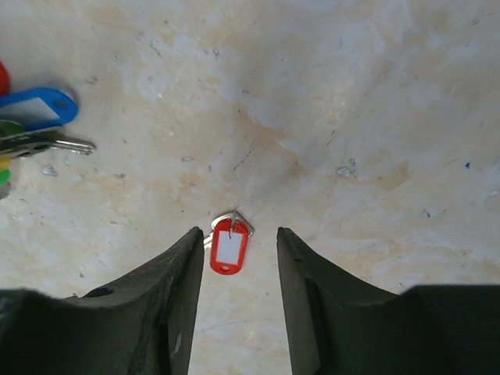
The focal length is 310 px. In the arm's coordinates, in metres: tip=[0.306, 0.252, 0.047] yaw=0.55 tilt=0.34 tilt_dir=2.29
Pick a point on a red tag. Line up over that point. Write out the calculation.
Red tag: pixel (228, 250)
Spot straight below the gripper: (246, 193)
Error right in the image ~ -0.011 m
Error up in the image ~ -0.043 m
Image right, in the arm's axes = (cos(yaw), sin(yaw)) = (cos(0.55), sin(0.55)) = (0.853, 0.523)
Image up, in the arm's axes = (-sin(yaw), cos(yaw)) = (-0.523, 0.853)
Move = error right * image right + error up * image up = -0.011 * (0.853, 0.523) + (-0.043) * (-0.523, 0.853) = (0.013, -0.042) m
Target = tip + move = (0.306, 0.252) + (0.013, -0.042) = (0.319, 0.210) m
Distance to move = sqrt(0.013**2 + (-0.042)**2) = 0.044 m
Lined up before the move (within 0.02 m)? 0.044 >= 0.02, so no
